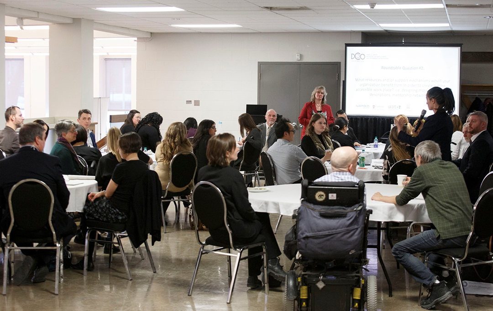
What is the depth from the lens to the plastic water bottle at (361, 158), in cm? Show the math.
Edge pixels: (362, 151), (362, 167)
Physical span across the line of sight ~ 17.3 cm
Span in the image = 167 - 151 = 16 px
Focal length ~ 520 px
Distance = focal length * physical span / span in the image = 520 * 17.3 / 16 = 562.2 cm
